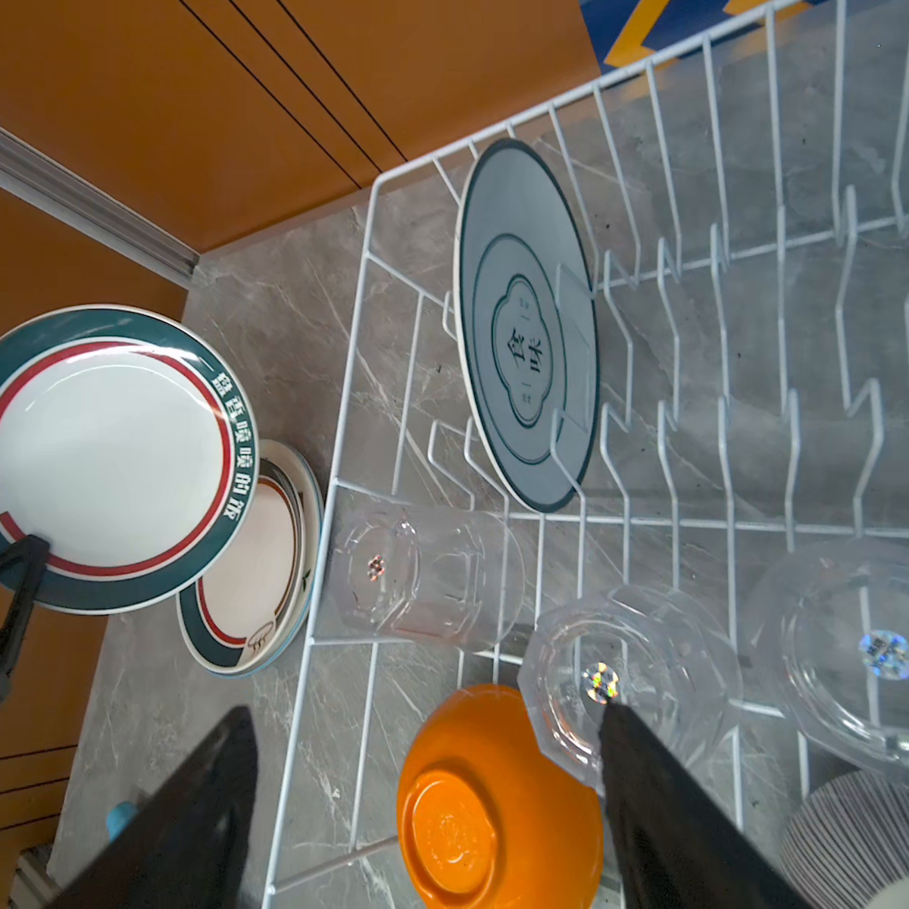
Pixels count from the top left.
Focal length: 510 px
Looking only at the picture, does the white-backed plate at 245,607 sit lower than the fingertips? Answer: No.
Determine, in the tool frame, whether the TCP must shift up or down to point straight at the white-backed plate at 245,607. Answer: Down.
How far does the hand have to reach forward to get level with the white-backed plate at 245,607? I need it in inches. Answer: 11.8 inches.
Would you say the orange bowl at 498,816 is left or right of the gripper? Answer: Right.
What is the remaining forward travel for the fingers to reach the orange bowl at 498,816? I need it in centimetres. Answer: 7.8 centimetres.
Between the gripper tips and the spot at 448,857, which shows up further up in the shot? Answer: The gripper tips.
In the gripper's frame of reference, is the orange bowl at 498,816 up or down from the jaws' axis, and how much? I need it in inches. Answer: Down by 6.6 inches.
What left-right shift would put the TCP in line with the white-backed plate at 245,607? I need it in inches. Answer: Left by 6.5 inches.
